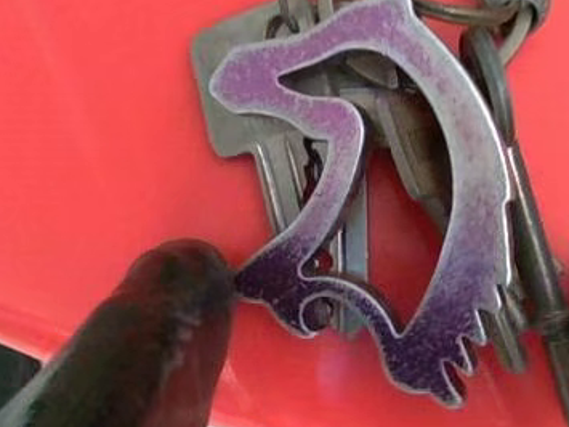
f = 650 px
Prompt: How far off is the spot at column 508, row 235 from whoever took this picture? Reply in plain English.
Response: The distance between the camera and the spot at column 508, row 235 comes out to 8.4 centimeters.

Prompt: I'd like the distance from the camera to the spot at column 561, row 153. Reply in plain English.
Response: The distance between the camera and the spot at column 561, row 153 comes out to 9.7 centimeters.

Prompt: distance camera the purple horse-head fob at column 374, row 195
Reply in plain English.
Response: The estimated depth of the purple horse-head fob at column 374, row 195 from the camera is 10.1 centimeters.

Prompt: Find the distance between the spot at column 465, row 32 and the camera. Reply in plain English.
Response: The distance from the camera to the spot at column 465, row 32 is 9.2 centimeters.

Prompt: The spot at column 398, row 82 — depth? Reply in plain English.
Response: The distance between the camera and the spot at column 398, row 82 comes out to 9.3 centimeters.

